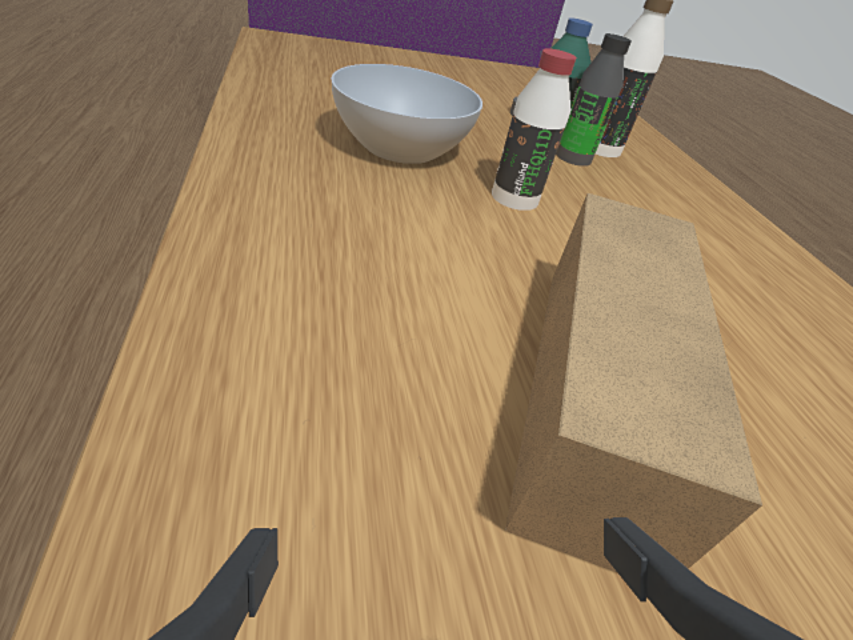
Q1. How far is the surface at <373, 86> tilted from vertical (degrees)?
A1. 22 degrees

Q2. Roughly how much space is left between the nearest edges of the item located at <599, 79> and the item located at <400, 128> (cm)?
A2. 12.4 cm

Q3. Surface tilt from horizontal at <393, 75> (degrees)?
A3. 80 degrees

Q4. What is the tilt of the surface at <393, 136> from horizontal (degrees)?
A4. 65 degrees

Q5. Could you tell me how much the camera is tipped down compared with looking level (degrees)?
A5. 40 degrees

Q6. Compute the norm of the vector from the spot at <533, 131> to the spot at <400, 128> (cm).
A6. 12.7 cm

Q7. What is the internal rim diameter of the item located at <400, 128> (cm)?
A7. 15.8 cm

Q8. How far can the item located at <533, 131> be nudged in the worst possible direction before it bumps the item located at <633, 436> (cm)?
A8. 11.7 cm

